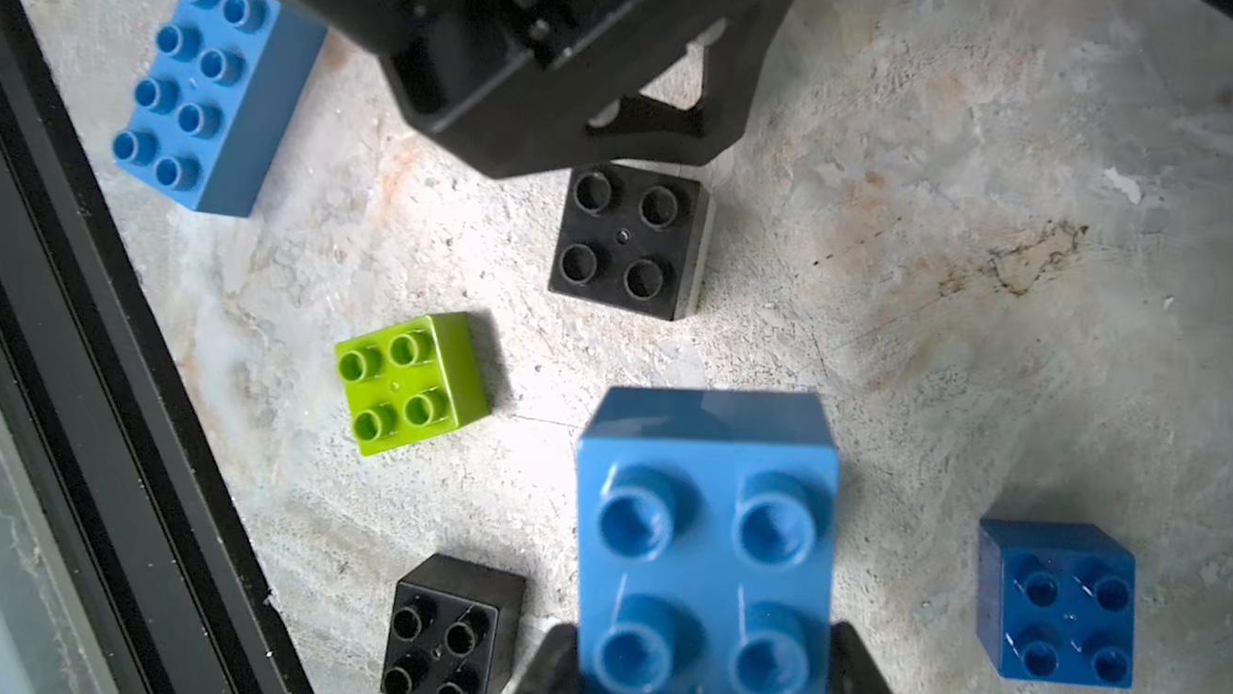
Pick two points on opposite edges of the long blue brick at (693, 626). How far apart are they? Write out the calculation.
True span ≈ 2.9 cm
Edge pixels: (580, 626), (828, 626)
Span in pixels = 828 - 580 = 248 px
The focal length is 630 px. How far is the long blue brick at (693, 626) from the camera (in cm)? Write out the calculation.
Depth = focal length · true span / span in pixels = 630 · 2.9 / 248 = 7.4 cm
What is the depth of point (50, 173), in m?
0.207
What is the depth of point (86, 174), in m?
0.209
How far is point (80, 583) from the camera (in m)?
0.211
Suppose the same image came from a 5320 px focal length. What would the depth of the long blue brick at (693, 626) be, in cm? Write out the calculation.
Depth = focal length · true span / span in pixels = 5320 · 2.9 / 248 = 62.2 cm
